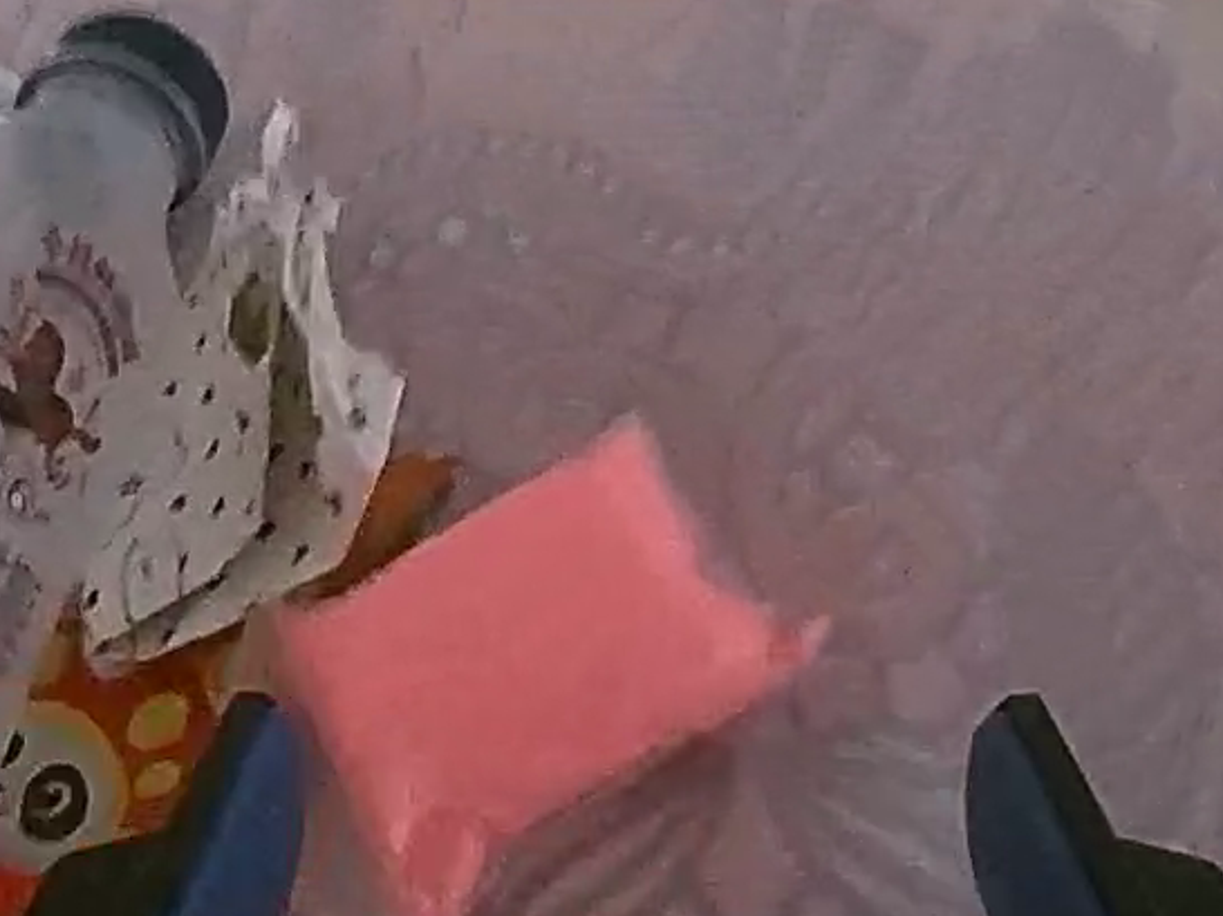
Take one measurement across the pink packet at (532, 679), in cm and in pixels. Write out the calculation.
Actual size ~ 3.9 cm
Edges: (426, 539), (615, 789)
Size in pixels = sqrt((615 - 426)**2 + (789 - 539)**2) = 313 px
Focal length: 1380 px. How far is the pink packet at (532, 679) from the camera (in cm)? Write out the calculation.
Depth = focal length * actual size / size in pixels = 1380 * 3.9 / 313 = 17.2 cm
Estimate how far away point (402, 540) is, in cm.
20.5
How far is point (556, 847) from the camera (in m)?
0.17
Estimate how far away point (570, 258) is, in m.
0.24
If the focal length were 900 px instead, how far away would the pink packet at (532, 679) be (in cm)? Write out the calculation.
Depth = focal length * actual size / size in pixels = 900 * 3.9 / 313 = 11.2 cm
